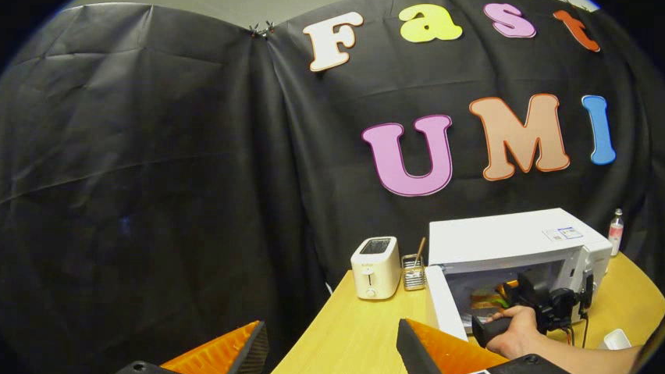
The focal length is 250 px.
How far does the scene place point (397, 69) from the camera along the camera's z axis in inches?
30.84

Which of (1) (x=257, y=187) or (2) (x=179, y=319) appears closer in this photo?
(2) (x=179, y=319)

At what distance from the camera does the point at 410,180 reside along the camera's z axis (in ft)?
2.75

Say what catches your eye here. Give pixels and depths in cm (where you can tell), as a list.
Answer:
- small wire holder (414, 272)
- small clear bottle (616, 229)
- light wooden table (338, 366): 41.6 cm

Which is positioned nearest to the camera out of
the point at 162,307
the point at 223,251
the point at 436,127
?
the point at 162,307

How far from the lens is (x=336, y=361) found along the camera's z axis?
0.44 meters

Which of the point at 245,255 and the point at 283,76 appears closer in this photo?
the point at 245,255

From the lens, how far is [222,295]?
21.73 inches

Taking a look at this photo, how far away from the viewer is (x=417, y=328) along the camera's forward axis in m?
0.11

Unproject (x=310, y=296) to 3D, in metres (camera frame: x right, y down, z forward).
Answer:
(-0.093, 0.512, 0.941)

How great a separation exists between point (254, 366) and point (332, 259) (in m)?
0.94

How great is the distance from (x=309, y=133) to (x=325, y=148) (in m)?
0.10

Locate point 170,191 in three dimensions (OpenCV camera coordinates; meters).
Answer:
(-0.380, 0.001, 0.500)

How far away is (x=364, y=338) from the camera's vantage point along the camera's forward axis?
0.51 m

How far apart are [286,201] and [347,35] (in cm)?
79.2

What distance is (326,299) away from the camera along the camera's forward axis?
3.266ft

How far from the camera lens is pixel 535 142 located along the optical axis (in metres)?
0.62

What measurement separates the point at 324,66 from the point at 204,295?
38.25 inches
